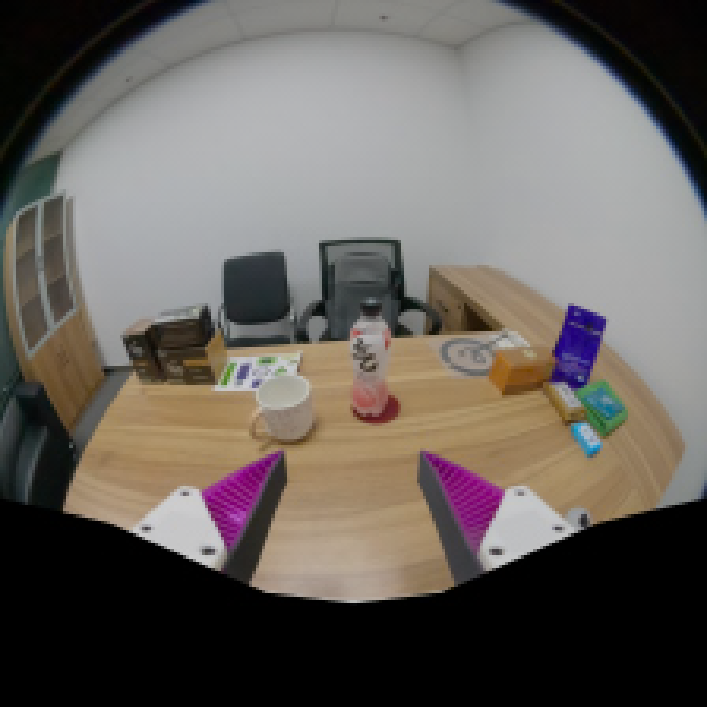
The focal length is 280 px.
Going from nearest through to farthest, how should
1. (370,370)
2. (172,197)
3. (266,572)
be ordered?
(266,572), (370,370), (172,197)

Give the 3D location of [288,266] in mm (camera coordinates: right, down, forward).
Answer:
(-411, -542, 1653)

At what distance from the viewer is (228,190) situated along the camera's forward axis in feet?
4.386

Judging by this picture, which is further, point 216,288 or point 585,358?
point 216,288

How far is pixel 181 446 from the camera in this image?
1.372ft

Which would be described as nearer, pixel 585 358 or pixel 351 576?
pixel 351 576

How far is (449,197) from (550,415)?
1578 mm

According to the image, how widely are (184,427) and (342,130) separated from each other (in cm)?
168.1

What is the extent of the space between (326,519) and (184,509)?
0.999ft

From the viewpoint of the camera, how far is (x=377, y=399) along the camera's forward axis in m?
0.467

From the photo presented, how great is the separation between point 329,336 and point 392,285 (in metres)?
0.387

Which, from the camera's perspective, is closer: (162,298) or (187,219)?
(187,219)

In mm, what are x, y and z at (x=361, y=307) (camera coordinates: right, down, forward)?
(11, -66, 400)

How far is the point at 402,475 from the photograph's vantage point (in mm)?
388

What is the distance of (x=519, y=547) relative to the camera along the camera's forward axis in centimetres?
5.5

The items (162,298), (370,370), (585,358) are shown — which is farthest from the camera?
(162,298)

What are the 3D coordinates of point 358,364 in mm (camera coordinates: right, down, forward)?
(7, 19, 432)

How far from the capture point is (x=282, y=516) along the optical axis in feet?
1.074

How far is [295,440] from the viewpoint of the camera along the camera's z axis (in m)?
0.450

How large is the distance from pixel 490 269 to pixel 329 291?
3.106 ft

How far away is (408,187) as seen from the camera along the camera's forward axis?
4.832 ft

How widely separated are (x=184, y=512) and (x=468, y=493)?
11.5cm

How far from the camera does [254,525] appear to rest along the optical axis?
0.086 metres
